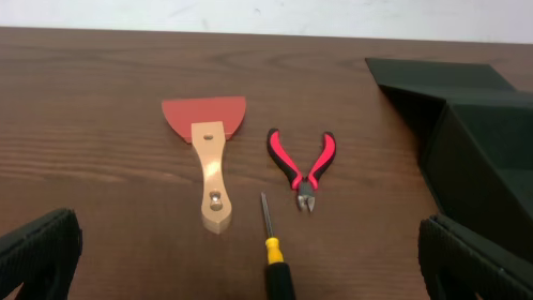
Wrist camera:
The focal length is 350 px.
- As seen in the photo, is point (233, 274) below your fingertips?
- Yes.
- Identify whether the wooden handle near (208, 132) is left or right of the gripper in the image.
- Left.
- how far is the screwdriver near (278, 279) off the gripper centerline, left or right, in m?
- Right: 0.019 metres.
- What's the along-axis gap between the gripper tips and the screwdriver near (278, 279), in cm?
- 9.2 centimetres.
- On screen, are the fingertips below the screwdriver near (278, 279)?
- No.
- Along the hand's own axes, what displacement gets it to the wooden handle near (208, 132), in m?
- Left: 0.046 metres; down: 0.111 metres; forward: 0.244 metres.
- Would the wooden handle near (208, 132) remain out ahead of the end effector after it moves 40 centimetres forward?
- No.
